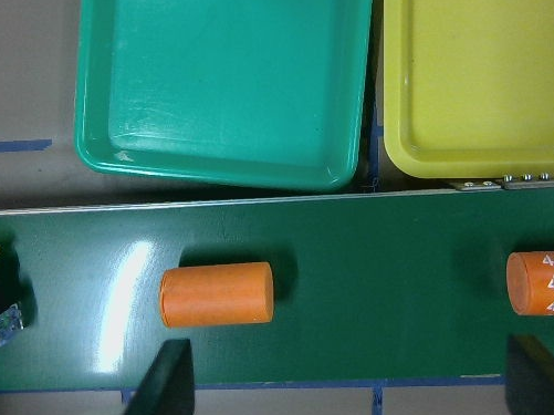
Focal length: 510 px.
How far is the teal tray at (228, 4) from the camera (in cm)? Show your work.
True size ≈ 25.0 cm
Edges: (80, 27), (366, 44)
Apparent size = √((366 - 80)² + (44 - 27)²) = 287 px
Distance = focal length × true size / apparent size = 510 × 25.0 / 287 = 44.4 cm
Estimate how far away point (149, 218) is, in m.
0.415
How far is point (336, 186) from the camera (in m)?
0.449
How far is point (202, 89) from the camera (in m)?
0.472
